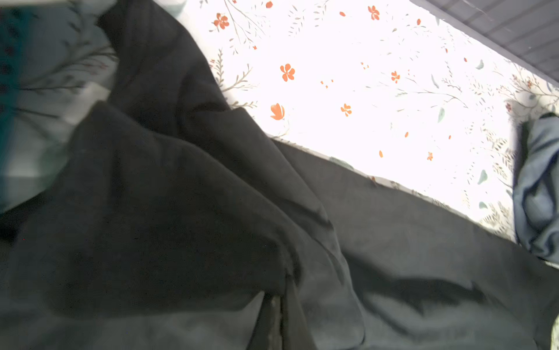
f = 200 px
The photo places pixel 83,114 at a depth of 5 inches.
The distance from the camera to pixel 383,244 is 8 inches.
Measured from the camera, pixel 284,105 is 7 inches away.
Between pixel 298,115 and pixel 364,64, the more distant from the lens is pixel 364,64.
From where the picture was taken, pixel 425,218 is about 9 inches away.
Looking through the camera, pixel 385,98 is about 9 inches away.
